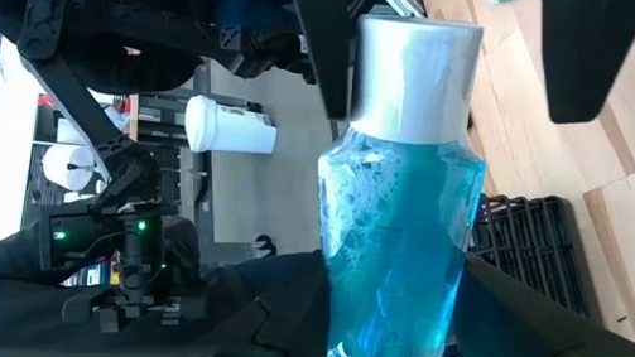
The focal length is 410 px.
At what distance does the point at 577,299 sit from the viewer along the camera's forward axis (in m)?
0.296

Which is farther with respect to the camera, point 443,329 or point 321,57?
point 443,329

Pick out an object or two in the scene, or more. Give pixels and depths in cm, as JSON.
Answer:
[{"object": "silver cap", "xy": [417, 82], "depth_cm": 7.0}]

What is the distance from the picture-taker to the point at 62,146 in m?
2.708

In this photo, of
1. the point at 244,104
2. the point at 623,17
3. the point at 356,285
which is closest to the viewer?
the point at 623,17

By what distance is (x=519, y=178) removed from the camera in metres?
0.360

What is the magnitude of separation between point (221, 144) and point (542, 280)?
279.6cm

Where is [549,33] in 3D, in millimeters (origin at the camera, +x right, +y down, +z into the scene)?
(46, -28, 77)

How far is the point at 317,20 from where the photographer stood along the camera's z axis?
68mm

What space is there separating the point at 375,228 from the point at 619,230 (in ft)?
0.957

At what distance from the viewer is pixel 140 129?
11.273 feet

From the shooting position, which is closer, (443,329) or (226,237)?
(443,329)

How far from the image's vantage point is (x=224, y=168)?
3.619 m

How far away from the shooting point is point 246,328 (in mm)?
65

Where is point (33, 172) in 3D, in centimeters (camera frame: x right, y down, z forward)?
(-252.2, -4.9, 386.3)

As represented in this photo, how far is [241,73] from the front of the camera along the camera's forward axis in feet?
2.278

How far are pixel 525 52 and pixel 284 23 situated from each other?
0.432m

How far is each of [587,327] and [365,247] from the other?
0.134 feet
